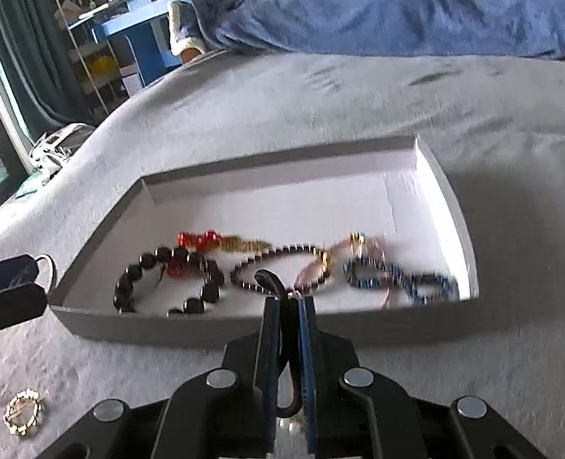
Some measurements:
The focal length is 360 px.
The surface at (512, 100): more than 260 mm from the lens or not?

yes

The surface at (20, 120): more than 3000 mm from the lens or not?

no

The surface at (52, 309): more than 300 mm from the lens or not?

no

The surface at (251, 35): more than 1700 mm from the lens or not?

no

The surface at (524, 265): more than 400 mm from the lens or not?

no

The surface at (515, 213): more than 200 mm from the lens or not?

yes

